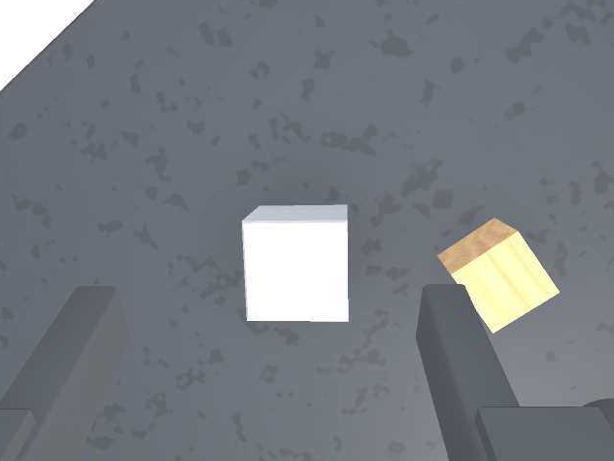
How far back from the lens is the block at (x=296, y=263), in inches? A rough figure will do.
Depth: 6 inches.
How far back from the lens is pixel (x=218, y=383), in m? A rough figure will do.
0.21 meters, roughly.
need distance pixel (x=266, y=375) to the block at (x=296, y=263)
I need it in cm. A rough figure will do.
About 7 centimeters, straight-line.
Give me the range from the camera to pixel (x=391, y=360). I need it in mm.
It's roughly 202 millimeters from the lens.
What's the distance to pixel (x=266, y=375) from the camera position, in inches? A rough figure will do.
Looks like 8 inches.
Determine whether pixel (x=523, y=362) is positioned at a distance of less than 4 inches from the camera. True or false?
false
